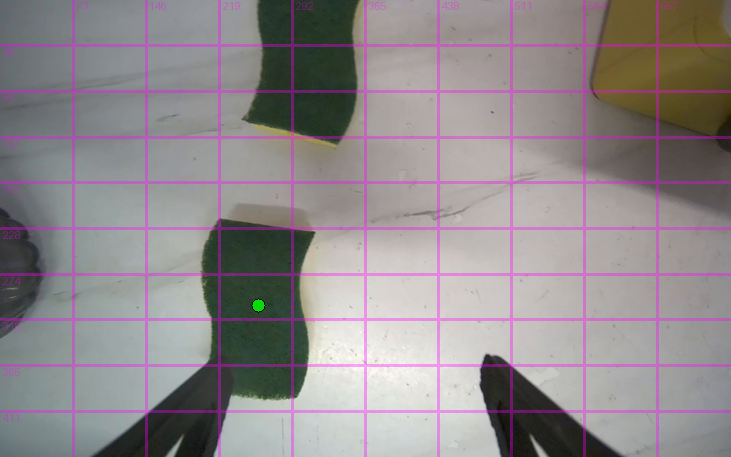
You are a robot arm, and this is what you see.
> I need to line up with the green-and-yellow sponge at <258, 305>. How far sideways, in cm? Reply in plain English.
Best guess: 6.8 centimeters to the left.
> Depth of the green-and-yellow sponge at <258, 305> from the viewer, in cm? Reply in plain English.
It's roughly 17.3 centimeters from the lens.
